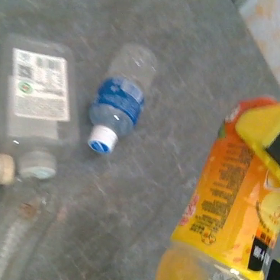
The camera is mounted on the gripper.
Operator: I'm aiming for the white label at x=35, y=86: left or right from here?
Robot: left
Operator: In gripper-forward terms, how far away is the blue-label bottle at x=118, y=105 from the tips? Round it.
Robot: about 29 centimetres
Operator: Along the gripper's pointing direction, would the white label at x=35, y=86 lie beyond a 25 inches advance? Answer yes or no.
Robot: no
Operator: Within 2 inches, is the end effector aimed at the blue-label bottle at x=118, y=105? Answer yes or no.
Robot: yes
